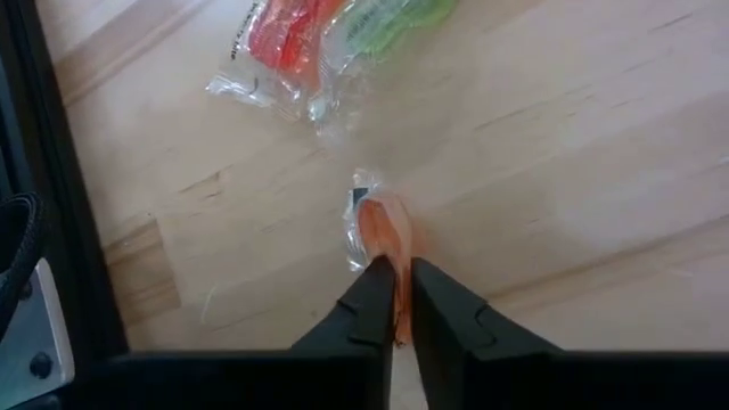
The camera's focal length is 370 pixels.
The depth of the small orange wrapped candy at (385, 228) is 11.9cm.
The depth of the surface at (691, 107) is 10.0cm.
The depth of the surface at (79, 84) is 16.9cm.
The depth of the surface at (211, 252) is 14.7cm.
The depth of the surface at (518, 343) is 6.0cm.
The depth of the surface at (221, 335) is 14.5cm.
